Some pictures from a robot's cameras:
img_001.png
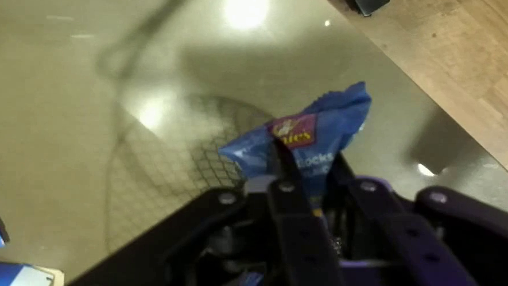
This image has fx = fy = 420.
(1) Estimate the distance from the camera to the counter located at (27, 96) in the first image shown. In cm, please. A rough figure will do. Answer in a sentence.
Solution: It's about 32 cm away.
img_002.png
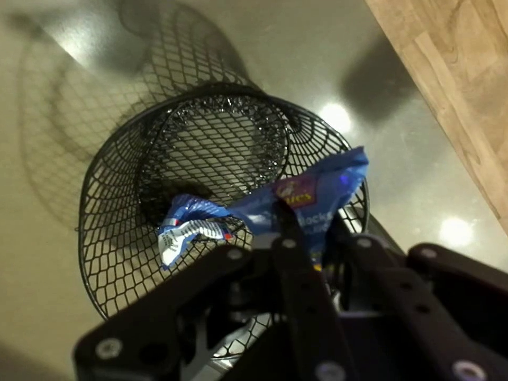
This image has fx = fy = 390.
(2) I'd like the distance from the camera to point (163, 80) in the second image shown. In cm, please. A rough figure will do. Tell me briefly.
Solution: Close to 28 cm.
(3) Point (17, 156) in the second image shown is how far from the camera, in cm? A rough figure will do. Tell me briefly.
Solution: Close to 29 cm.
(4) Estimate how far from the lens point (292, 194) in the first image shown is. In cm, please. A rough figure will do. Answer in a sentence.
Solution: That's 12 cm.
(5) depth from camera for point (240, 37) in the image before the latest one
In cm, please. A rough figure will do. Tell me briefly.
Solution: 31 cm.
